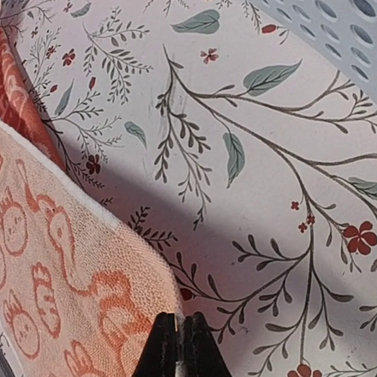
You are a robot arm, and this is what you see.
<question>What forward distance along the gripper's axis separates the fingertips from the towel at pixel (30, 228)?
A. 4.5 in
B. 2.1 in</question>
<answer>A. 4.5 in</answer>
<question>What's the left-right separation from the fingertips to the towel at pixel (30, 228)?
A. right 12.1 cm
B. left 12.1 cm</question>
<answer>B. left 12.1 cm</answer>
